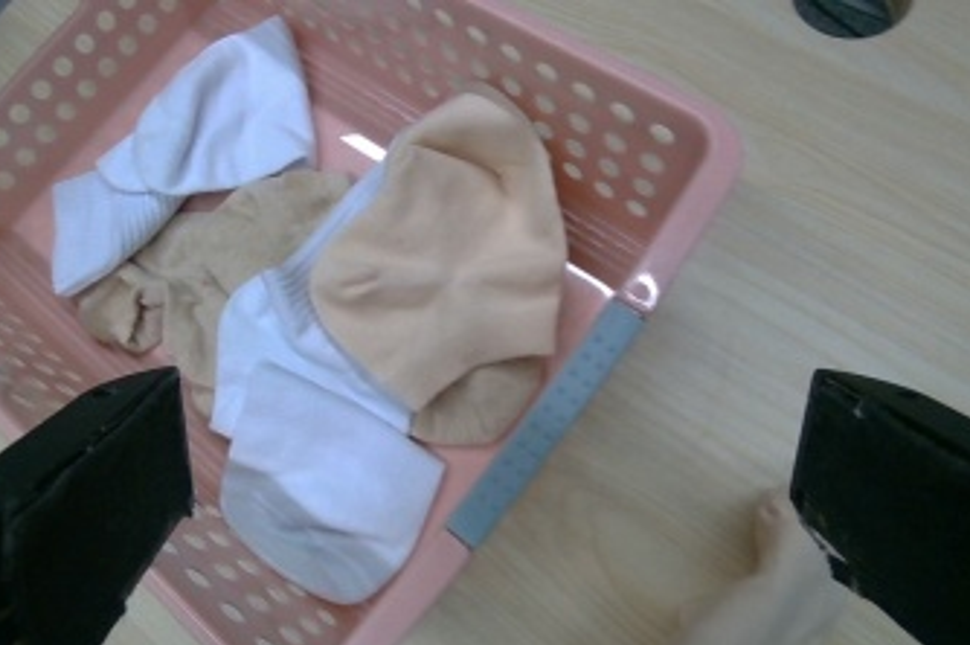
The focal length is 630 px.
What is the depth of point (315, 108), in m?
0.308
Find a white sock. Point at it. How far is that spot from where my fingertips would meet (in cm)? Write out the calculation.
Where the fingertips would meet: pixel (484, 384), depth ~ 11.2 cm
White sock: pixel (225, 132), depth ~ 29.6 cm
Forward = object depth - fingertip depth = 29.6 - 11.2 = 18.4 cm
Right of the fingertips ~ -10.7 cm
Down from the fingertips ~ -10.8 cm
Straight-line distance = sqrt(forward**2 + right**2 + down**2) = sqrt(18.4**2 + (-10.7)**2 + (-10.8)**2) = 23.9 cm
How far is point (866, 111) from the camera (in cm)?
26.6
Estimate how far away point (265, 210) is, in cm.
27.8
